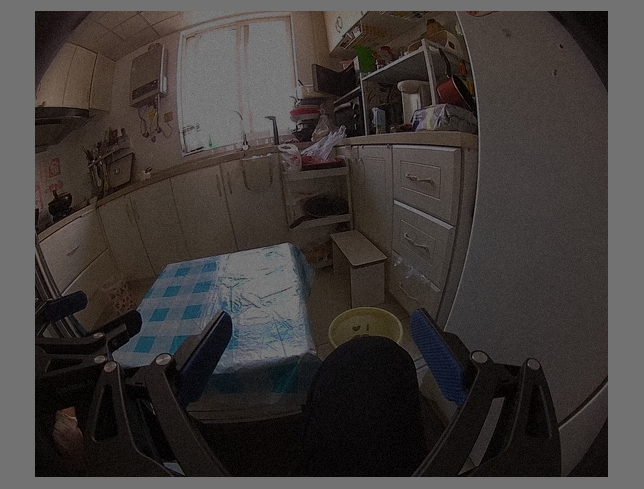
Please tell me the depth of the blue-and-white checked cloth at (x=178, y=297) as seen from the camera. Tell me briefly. Looks like 51.5 cm.
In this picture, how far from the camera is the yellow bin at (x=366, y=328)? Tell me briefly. Estimated at 71.0 cm.
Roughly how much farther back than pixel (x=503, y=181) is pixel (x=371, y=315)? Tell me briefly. Estimated 44.5 cm.
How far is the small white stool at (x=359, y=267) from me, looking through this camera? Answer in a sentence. The depth is 92.6 cm.
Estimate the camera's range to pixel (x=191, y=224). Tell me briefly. Looks like 127.8 cm.
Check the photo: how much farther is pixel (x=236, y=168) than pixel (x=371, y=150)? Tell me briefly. 31.2 cm behind.
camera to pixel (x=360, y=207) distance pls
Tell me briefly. 117.8 cm.
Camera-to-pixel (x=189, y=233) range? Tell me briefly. 129.8 cm, roughly.
